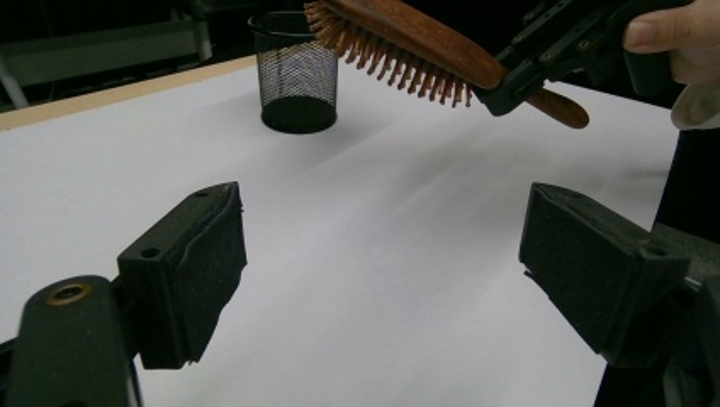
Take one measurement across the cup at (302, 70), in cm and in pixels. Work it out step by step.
Physical size ≈ 7.6 cm
Edges: (259, 77), (336, 66)
Size in the image = √((336 − 259)² + (77 − 66)²) = 78 px
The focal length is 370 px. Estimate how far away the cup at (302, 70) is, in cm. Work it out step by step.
Depth = focal length × physical size / size in the image = 370 × 7.6 / 78 = 36.1 cm
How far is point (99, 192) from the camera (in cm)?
29.0
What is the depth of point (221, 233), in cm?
8.6
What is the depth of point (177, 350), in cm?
7.2
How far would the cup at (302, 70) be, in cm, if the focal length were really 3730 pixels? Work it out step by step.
Depth = focal length × physical size / size in the image = 3730 × 7.6 / 78 = 363.4 cm
